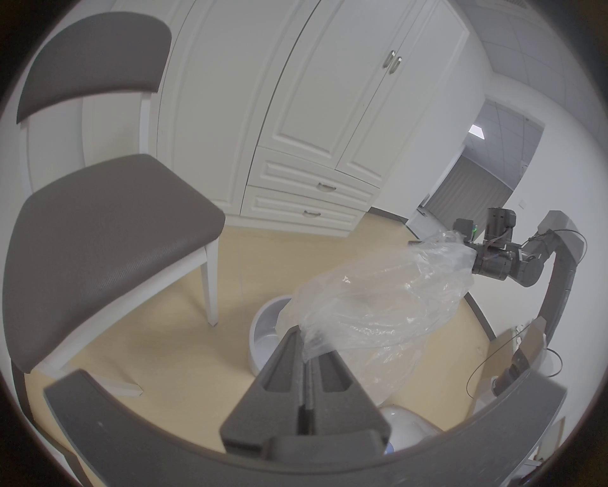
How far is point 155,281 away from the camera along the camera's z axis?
0.174 m

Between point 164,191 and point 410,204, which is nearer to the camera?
point 164,191

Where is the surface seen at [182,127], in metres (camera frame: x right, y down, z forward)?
(-0.443, -0.431, 0.435)

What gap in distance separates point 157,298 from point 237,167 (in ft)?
1.947

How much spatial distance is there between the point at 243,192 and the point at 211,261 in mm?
539

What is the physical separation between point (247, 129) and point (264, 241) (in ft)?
1.777

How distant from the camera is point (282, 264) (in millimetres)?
799

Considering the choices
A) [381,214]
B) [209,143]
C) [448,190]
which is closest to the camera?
[209,143]

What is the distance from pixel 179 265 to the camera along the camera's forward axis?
0.685 feet

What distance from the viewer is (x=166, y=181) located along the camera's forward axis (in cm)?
23.8

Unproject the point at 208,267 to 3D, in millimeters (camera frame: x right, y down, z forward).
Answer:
(-177, 41, 279)

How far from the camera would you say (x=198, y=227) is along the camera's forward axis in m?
0.196

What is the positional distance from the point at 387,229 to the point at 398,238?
0.575 ft

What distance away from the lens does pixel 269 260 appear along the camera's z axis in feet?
2.574

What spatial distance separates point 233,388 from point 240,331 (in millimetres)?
185

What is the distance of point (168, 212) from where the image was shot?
189 mm

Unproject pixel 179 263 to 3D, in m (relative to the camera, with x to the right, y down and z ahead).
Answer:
(-0.184, 0.027, 0.207)

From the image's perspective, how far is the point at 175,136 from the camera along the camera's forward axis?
17.51 inches

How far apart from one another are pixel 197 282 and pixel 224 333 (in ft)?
0.729

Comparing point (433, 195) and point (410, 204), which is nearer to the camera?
point (410, 204)

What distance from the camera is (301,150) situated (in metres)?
0.660

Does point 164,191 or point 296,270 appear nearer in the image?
point 164,191

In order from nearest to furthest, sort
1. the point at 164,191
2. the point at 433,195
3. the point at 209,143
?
the point at 164,191 → the point at 209,143 → the point at 433,195
